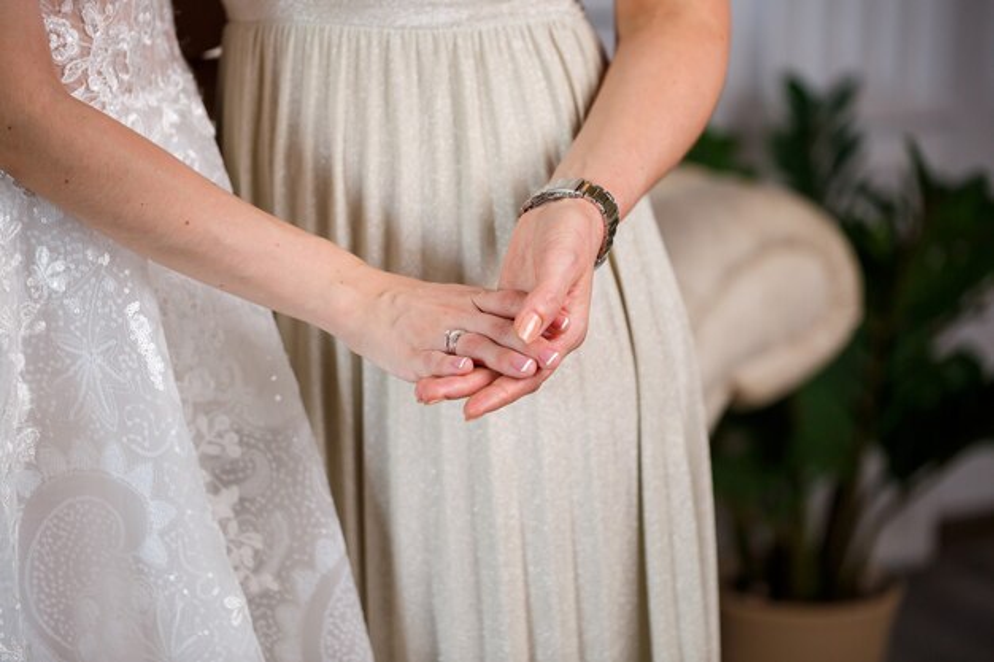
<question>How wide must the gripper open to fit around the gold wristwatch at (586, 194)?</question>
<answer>0.062 m</answer>
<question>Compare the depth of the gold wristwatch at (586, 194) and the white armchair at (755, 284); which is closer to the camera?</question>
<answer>The gold wristwatch</answer>
